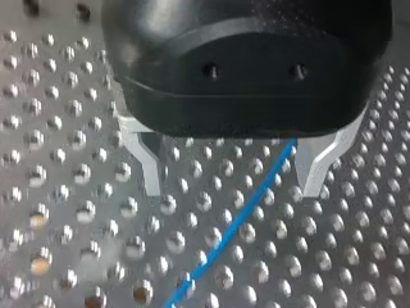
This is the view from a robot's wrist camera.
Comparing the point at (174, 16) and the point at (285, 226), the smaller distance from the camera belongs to the point at (174, 16).
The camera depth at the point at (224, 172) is 220 mm.
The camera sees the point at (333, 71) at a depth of 78 mm.
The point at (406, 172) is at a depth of 275 mm.
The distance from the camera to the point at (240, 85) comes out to 80 mm.
